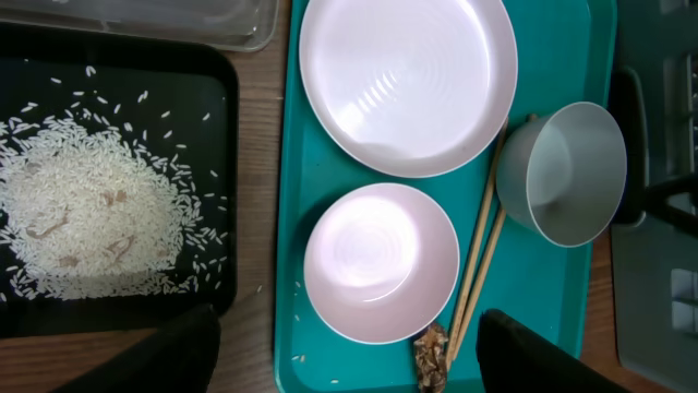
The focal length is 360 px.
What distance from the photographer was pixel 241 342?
0.943ft

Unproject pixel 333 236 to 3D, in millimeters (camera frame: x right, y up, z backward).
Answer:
(-14, -31, -285)

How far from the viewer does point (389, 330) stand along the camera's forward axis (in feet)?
0.905

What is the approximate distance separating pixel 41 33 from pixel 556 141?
0.400 meters

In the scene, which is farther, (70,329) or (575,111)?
(575,111)

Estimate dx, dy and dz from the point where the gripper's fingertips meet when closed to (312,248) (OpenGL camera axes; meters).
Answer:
(-0.028, -0.005, -0.175)

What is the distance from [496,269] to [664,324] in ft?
0.559

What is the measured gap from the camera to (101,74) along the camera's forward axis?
247 mm

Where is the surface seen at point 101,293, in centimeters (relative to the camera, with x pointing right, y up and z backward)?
(-18.1, -7.0, -25.6)

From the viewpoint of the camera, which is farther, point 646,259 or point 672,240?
point 646,259

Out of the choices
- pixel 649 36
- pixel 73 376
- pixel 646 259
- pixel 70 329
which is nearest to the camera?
pixel 70 329

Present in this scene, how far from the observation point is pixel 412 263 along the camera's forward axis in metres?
0.305

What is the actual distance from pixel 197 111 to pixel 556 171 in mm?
328

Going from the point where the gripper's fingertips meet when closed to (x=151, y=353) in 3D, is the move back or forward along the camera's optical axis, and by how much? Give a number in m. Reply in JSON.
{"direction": "back", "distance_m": 0.030}

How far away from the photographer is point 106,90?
0.249 m

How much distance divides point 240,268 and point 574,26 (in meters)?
0.379

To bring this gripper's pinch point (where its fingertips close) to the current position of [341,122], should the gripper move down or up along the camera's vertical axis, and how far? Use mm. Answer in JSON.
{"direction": "up", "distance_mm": 93}

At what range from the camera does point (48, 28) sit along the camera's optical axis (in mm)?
202

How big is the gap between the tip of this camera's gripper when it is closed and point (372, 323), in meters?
0.199

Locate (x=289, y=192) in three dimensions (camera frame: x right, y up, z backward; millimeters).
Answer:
(-48, 4, -279)

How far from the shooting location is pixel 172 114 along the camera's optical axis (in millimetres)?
260

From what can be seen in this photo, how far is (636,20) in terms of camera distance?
31.9 cm

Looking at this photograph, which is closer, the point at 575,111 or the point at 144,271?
the point at 144,271

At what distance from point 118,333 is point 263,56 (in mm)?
238

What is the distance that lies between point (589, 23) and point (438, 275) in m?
0.289

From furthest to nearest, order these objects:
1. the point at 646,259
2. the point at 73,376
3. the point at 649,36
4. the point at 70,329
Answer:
1. the point at 646,259
2. the point at 649,36
3. the point at 73,376
4. the point at 70,329

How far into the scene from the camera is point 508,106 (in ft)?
0.994
